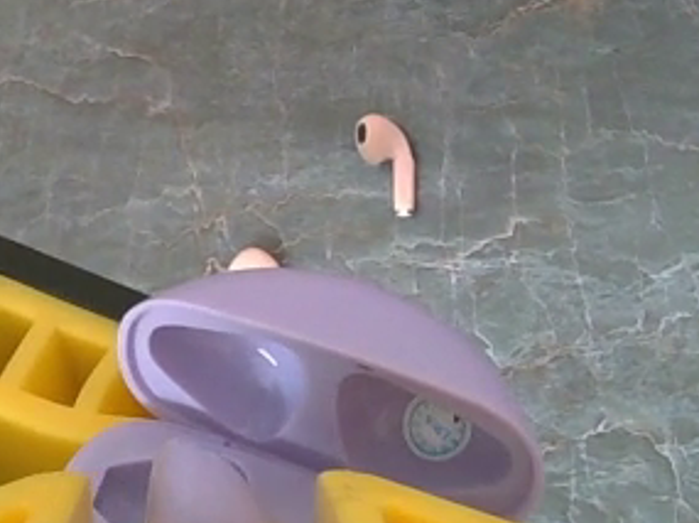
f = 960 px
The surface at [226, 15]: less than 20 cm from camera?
No
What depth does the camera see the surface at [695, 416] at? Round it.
26 cm
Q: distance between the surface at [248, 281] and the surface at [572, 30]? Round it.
21 cm
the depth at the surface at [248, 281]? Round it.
11 cm
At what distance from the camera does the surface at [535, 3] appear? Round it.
29 cm
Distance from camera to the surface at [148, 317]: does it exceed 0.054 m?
Yes
